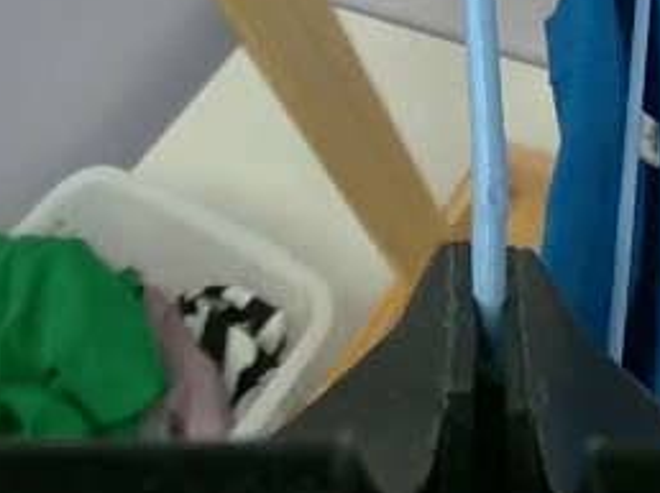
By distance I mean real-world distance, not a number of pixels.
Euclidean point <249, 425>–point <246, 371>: 6.1 cm
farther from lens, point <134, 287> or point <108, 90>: Point <108, 90>
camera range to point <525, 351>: 10.0 cm
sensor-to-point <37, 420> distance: 60.4 cm
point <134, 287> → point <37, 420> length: 10.0 cm
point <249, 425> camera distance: 62.5 cm
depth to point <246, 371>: 68.1 cm
